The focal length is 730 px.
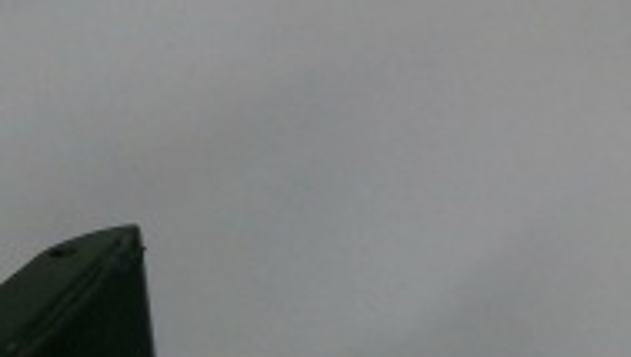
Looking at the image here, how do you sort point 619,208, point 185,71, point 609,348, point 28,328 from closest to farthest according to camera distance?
1. point 28,328
2. point 609,348
3. point 619,208
4. point 185,71

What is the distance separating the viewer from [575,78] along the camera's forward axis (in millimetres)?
197

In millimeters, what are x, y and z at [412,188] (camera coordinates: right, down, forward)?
(24, 3, 173)

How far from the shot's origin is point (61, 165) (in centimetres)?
17.6

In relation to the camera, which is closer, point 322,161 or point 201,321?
point 201,321

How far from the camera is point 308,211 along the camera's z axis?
6.61 inches

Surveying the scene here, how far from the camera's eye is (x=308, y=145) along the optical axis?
0.181m

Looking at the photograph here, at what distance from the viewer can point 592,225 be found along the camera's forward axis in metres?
0.166

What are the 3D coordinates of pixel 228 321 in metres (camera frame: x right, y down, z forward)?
(-0.017, 0.030, 0.151)

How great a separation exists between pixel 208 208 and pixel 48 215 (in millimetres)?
35

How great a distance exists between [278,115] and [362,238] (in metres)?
0.042

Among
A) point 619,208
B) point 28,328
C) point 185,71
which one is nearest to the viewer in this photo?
point 28,328

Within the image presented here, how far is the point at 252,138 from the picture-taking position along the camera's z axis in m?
0.181

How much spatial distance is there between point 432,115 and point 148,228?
7.6 centimetres

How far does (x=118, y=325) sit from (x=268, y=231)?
3.28 inches

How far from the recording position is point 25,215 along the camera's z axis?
0.167 meters

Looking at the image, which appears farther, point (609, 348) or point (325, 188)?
point (325, 188)

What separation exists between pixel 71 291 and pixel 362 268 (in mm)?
91

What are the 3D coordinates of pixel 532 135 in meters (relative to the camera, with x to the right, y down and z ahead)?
(0.056, -0.011, 0.184)

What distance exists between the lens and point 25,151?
0.584 ft

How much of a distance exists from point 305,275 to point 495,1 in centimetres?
11.0

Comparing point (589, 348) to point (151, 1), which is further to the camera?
point (151, 1)

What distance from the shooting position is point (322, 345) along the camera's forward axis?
0.484ft
